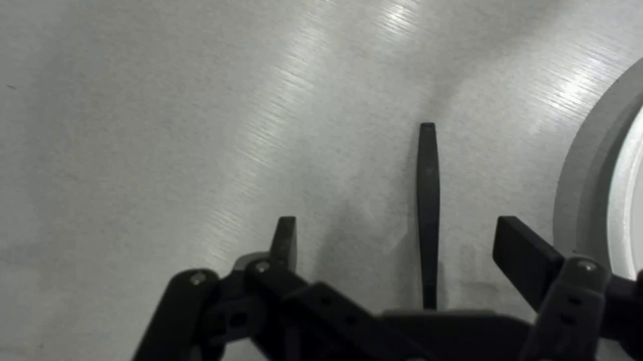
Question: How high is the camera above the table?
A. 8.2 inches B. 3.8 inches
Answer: A.

